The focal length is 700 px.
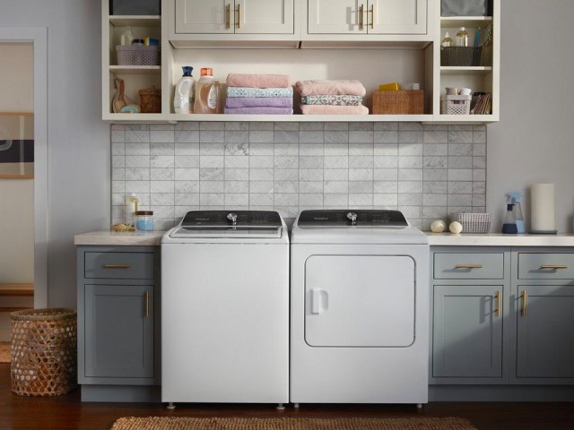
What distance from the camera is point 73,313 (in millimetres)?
3653

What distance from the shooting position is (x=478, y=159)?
3835mm

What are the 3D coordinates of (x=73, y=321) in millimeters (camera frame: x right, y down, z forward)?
(-1090, 542, 3565)

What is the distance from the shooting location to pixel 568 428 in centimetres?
302

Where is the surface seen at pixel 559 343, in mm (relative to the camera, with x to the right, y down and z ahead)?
(1304, 617, 3375)

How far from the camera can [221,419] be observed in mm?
3064

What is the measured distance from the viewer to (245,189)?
3.82 metres

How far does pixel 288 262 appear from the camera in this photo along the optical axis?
10.5ft

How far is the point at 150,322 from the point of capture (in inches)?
130

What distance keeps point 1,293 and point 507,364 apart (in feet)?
10.5

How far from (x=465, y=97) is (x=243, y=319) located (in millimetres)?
1575

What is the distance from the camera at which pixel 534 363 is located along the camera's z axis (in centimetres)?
338

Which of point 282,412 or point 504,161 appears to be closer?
point 282,412

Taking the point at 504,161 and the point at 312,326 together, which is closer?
the point at 312,326

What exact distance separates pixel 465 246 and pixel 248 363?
1.16 m

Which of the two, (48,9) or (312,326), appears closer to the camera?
(312,326)

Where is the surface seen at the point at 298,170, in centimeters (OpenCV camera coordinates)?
(6, -24, 382)

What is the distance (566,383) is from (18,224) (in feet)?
12.2

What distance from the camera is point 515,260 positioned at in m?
3.37

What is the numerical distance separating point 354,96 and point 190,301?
4.34 ft

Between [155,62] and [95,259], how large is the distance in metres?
1.06
